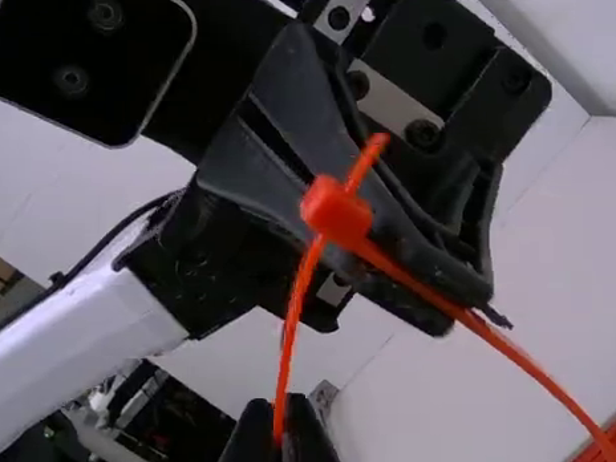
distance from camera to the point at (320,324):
17.2cm.
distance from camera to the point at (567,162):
83.3cm.
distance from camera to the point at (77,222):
78.4cm.
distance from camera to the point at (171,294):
24.5cm.
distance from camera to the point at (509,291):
74.1cm.
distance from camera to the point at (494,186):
12.7cm.
